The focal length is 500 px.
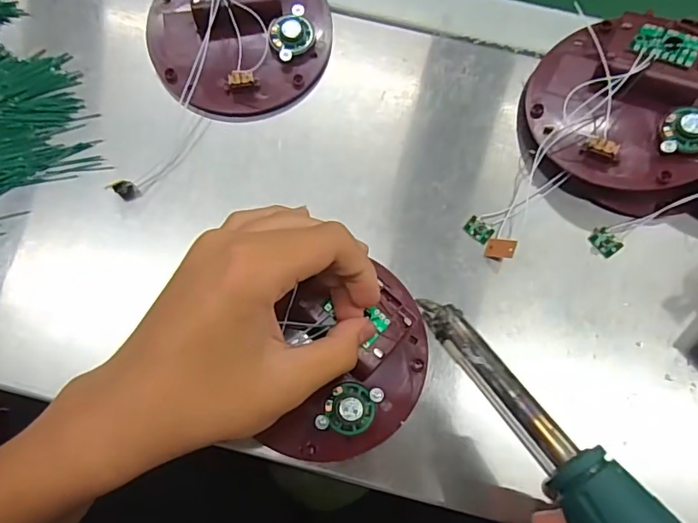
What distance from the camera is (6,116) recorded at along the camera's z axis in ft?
1.04

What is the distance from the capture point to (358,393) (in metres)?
0.28

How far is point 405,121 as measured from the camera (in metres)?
0.33

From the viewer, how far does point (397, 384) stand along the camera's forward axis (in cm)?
28.6

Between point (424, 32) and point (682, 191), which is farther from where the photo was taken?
point (424, 32)

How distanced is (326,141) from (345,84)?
0.04 m

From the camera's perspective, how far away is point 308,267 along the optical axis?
218 millimetres

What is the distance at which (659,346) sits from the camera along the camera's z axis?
1.012 ft

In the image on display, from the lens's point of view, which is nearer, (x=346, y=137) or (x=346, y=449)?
(x=346, y=449)

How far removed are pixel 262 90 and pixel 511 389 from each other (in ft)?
0.79

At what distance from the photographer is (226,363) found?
7.93 inches

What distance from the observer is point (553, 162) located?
0.32m

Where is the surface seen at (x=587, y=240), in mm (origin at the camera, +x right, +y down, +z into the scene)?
(149, -13, 325)

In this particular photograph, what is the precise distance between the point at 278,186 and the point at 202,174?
0.05 metres

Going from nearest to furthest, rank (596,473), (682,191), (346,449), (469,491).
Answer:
(596,473) < (346,449) < (682,191) < (469,491)

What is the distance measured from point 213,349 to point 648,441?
0.26 meters

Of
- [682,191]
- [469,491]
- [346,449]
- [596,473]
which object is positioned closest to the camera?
[596,473]

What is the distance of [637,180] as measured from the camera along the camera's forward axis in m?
0.31

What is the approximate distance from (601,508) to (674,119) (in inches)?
9.16

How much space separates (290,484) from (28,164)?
27.8cm

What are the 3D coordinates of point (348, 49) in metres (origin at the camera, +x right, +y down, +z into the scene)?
(-0.002, -0.145, 0.349)

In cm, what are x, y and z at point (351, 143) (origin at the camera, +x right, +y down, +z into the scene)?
(0.1, -7.6, 33.0)

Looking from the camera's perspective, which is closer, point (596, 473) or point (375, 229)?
point (596, 473)
